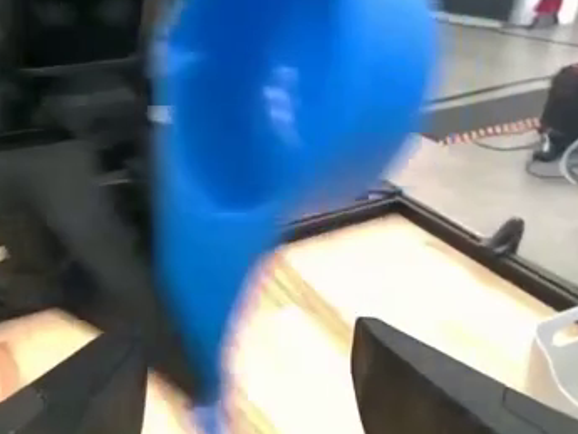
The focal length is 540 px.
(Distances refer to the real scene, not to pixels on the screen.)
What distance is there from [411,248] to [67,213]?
1.857 ft

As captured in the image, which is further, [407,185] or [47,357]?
[407,185]

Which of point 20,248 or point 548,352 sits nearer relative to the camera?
point 20,248

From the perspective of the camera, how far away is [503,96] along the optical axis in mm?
4332

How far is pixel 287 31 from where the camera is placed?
0.414 feet

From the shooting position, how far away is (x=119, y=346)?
0.288 ft

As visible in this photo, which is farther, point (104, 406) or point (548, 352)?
point (548, 352)

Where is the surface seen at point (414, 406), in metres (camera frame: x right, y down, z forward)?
(0.018, 0.028, 0.083)

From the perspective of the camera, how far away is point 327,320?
0.549 metres

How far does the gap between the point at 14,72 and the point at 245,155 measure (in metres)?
0.089

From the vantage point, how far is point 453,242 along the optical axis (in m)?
0.689

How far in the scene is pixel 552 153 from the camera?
328.0 centimetres

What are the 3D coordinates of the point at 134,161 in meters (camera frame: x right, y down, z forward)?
(-0.052, -0.018, 0.177)

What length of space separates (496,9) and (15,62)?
6147mm

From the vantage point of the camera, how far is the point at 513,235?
0.659 metres

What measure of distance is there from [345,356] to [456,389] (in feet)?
1.450

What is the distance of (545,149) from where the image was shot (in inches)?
129.14
